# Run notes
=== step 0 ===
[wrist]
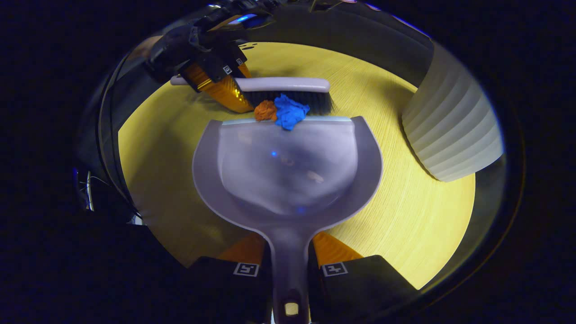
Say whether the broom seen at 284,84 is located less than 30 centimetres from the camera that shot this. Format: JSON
{"value": true}
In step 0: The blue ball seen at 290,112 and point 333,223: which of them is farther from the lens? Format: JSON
{"value": "blue ball seen at 290,112"}
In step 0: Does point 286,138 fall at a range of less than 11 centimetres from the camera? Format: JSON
{"value": false}
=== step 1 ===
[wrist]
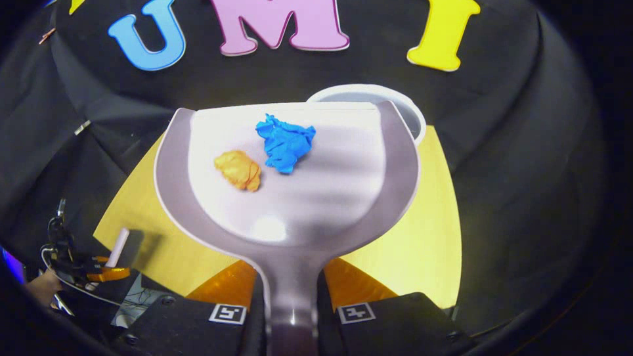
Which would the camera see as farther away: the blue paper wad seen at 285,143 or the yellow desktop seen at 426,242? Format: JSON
{"value": "yellow desktop"}
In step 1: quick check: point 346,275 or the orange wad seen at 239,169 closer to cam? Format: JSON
{"value": "point 346,275"}
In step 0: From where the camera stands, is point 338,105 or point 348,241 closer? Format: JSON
{"value": "point 348,241"}
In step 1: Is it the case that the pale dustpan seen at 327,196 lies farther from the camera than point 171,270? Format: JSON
{"value": false}
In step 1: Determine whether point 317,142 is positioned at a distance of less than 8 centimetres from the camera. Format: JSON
{"value": false}
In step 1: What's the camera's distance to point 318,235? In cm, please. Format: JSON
{"value_cm": 15.2}
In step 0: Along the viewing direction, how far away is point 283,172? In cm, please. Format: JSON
{"value_cm": 16.3}
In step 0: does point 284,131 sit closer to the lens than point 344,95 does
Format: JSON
{"value": true}
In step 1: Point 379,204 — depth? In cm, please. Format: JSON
{"value_cm": 15.5}
